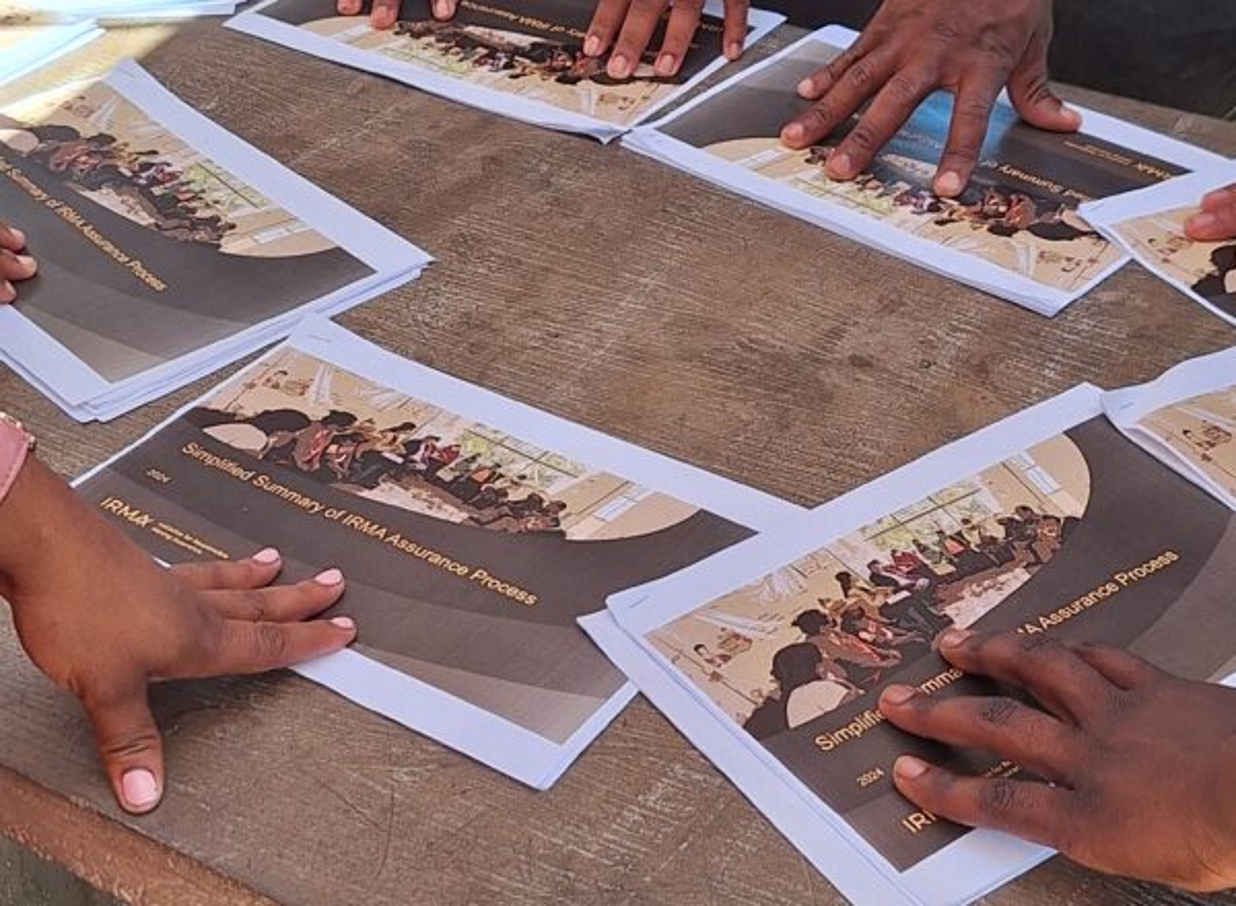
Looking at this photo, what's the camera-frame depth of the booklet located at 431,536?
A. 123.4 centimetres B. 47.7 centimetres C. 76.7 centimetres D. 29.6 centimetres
A.
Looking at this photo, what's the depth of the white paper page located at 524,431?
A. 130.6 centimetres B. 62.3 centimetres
A.
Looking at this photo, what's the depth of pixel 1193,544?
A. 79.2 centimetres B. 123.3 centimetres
B.
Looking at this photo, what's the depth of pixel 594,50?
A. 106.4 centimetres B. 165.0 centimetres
B.
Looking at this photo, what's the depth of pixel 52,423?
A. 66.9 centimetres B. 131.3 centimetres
B.
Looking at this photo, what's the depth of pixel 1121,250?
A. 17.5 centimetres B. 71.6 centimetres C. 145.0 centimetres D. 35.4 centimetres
C.
